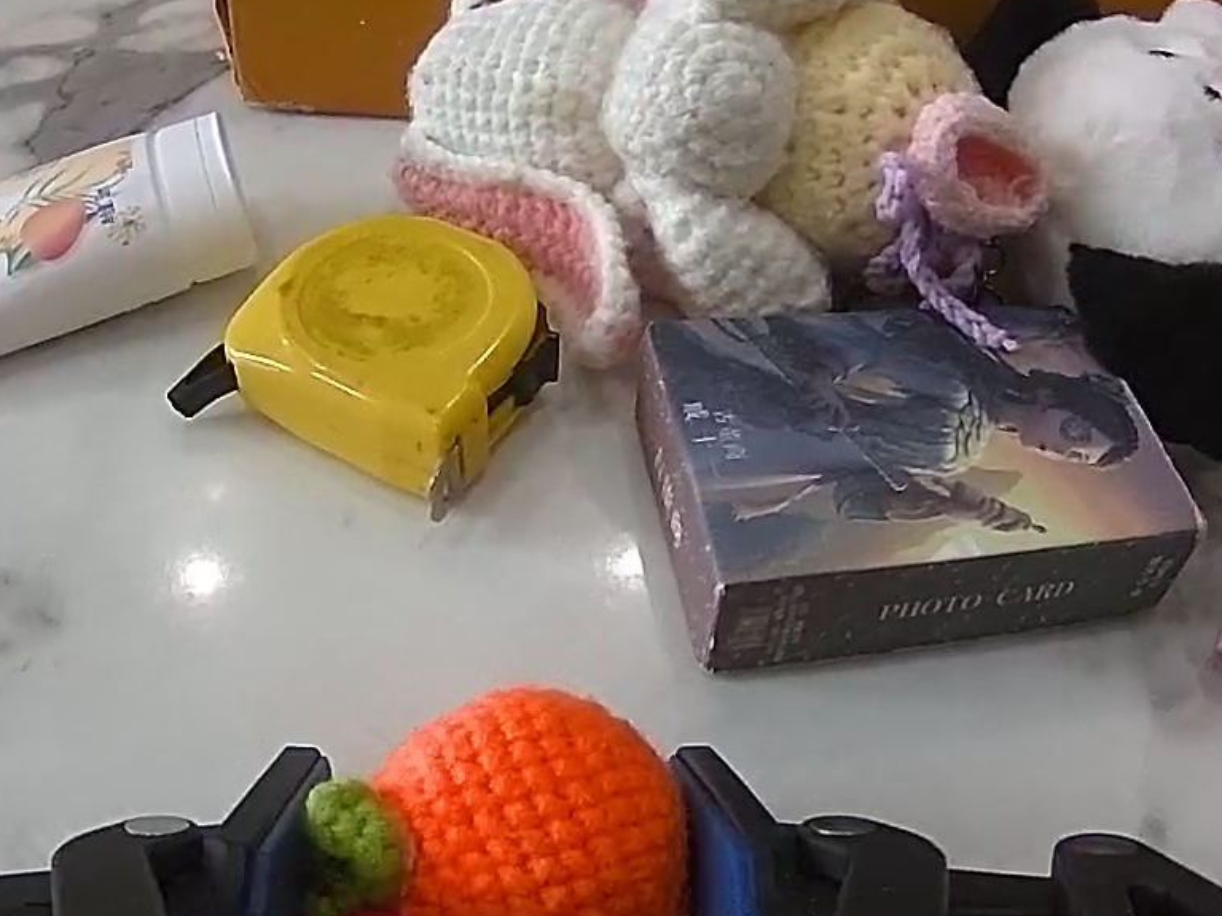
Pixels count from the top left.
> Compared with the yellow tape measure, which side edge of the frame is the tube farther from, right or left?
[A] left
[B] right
B
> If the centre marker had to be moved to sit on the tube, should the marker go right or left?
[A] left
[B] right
A
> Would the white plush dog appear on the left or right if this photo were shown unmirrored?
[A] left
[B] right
B
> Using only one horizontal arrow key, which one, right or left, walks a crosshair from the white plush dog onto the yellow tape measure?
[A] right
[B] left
B
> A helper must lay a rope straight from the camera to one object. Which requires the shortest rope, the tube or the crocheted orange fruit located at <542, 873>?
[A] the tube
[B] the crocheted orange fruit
B
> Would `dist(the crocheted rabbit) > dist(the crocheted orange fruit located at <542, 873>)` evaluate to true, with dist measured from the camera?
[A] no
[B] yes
B
